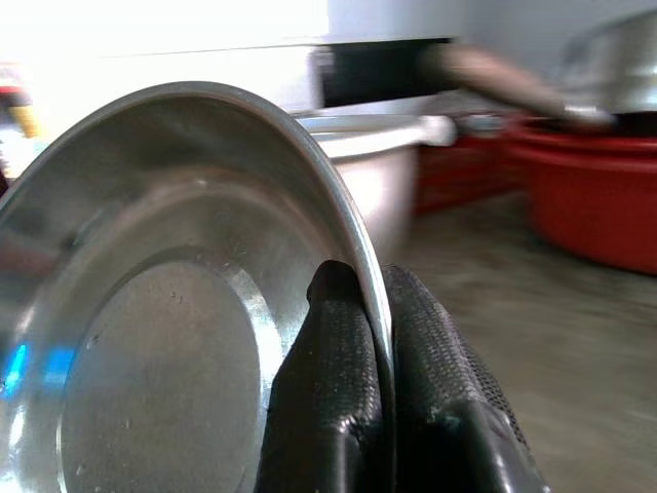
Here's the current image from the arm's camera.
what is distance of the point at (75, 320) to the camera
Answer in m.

Close to 0.16 metres.

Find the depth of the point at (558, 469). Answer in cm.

Depth: 18 centimetres.

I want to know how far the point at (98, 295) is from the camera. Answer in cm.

The depth is 16 centimetres.

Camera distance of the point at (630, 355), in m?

I'd estimate 0.24 metres.

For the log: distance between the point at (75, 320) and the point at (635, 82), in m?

Around 0.39 metres.

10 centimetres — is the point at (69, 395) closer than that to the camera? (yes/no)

no

